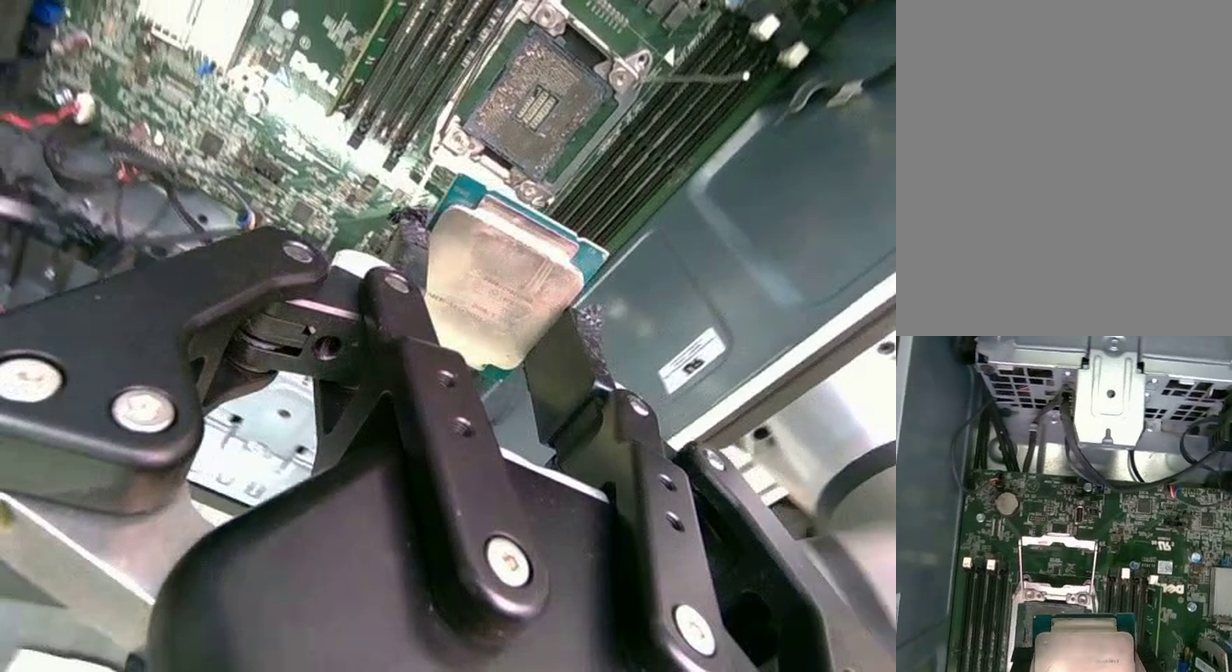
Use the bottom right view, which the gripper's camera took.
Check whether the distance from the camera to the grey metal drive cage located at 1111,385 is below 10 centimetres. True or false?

False

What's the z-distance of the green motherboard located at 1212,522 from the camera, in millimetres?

~324 millimetres

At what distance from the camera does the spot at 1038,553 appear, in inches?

~12.7 inches

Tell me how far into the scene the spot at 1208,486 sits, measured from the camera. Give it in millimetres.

~340 millimetres

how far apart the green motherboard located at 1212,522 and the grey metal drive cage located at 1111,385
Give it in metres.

~0.157 metres

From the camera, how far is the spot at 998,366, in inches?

~10.4 inches

